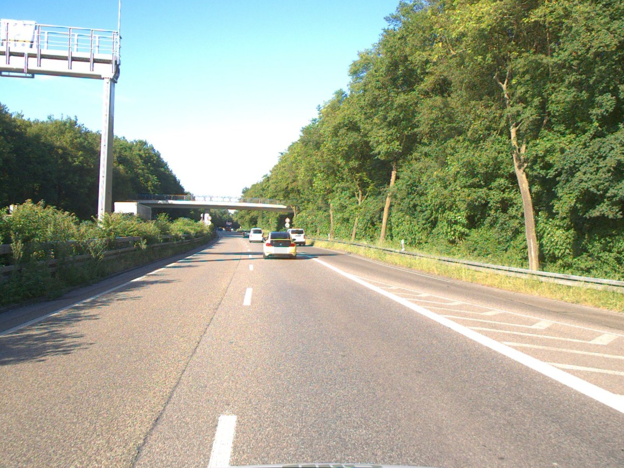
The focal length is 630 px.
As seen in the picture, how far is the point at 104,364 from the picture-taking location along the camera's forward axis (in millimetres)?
7271

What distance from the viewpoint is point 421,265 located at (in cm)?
2828

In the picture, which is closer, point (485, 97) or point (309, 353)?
point (309, 353)

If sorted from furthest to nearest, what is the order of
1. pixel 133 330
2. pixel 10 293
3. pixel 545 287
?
pixel 545 287 > pixel 10 293 > pixel 133 330

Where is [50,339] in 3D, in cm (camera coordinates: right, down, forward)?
(-367, 141, 877)

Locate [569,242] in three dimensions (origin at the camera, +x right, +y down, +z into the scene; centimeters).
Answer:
(958, 29, 2365)

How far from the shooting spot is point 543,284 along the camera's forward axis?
18973 mm

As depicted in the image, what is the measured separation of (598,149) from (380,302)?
30.0 ft

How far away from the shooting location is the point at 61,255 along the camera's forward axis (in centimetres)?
1578

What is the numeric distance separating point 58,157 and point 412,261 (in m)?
61.4

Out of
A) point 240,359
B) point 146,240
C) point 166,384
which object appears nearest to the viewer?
point 166,384

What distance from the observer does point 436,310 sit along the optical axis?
12774mm

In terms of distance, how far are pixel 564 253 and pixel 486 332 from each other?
1581 cm

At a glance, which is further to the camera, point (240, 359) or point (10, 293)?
point (10, 293)

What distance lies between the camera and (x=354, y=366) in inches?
284

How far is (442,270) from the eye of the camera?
1019 inches

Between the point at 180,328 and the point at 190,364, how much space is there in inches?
108

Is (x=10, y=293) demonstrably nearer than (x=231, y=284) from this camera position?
Yes

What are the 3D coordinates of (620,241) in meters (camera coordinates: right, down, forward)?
(9.68, 0.23, 19.95)

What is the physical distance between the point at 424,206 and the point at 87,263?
22.9 m

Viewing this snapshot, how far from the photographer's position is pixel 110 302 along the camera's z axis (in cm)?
1319

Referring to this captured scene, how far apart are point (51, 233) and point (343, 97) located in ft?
111

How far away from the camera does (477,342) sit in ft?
29.2
